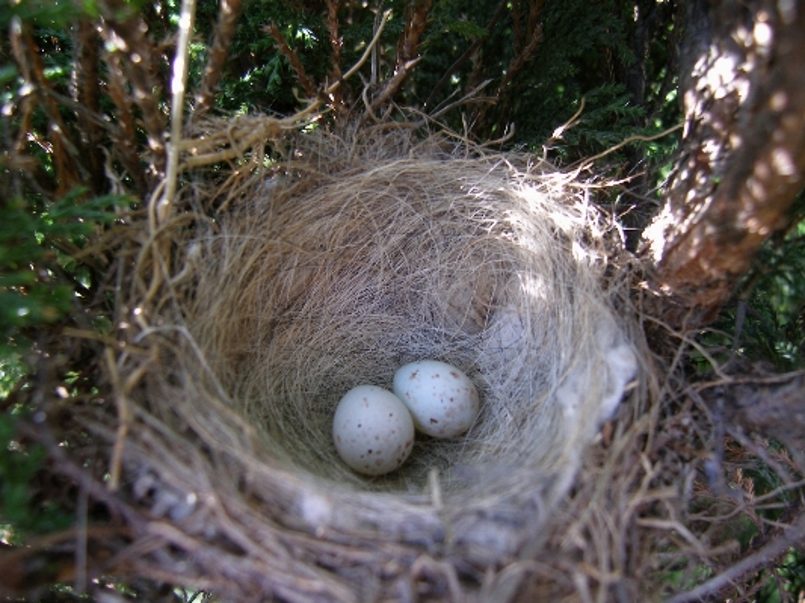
(1) Give me the depth of the white egg with brown spots seen at 372,429. Measure in mm. A rough figure will do. Answer in JSON.
Solution: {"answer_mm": 136}
(2) Distance, the white egg with brown spots seen at 372,429 to the twig seen at 630,141 in mm? A rough figure will do. Answer in JSON.
Solution: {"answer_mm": 72}
(3) Determine the distance from the point at 97,375 to the point at 209,429. Measure in mm. A rough figure will do. Answer in JSON.
Solution: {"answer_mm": 21}
(4) If you stretched a string from the point at 695,195 straight to the point at 346,440, how long would it be in mm? A rough figure will do. Answer in JSON.
Solution: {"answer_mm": 72}
